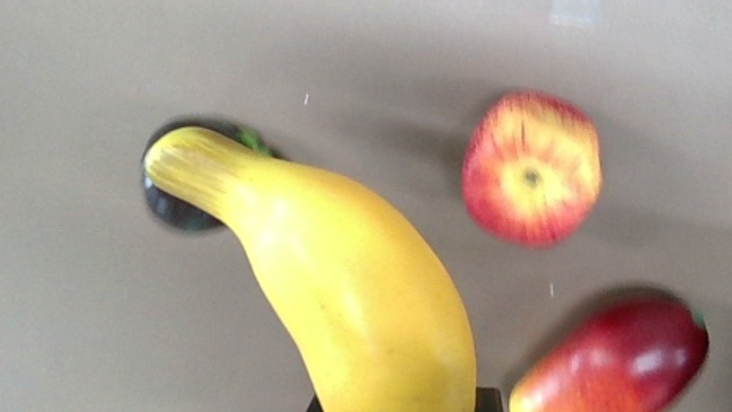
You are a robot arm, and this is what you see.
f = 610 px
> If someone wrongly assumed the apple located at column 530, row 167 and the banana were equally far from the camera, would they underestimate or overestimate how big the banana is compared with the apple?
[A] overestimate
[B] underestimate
A
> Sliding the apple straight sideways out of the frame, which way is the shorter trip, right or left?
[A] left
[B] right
B
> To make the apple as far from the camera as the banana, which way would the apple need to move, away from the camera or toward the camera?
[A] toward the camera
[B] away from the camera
A
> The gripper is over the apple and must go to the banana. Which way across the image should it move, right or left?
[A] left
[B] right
A
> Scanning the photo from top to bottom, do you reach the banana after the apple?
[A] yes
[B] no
A
